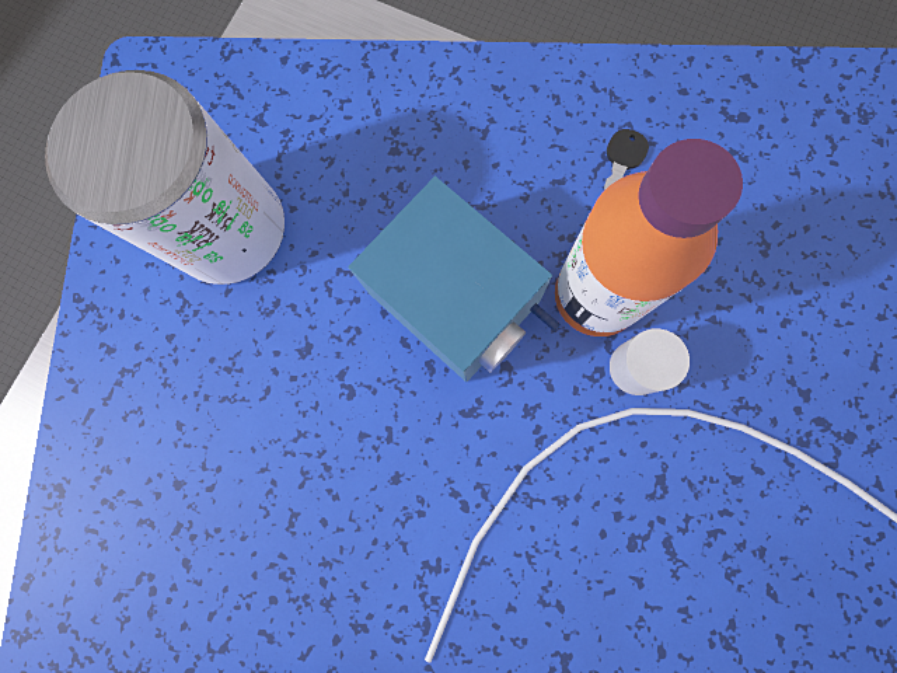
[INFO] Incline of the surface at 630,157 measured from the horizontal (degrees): 1
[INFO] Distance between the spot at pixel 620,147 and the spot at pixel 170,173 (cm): 25.2
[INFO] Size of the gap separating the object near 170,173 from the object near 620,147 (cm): 19.8
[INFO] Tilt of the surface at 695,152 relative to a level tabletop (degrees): 0
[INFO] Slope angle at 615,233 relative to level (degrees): 67
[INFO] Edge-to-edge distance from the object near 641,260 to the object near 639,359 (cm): 0.7
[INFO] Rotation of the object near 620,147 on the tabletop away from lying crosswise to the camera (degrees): 64
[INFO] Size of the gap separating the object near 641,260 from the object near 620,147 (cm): 3.6
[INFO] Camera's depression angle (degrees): 80
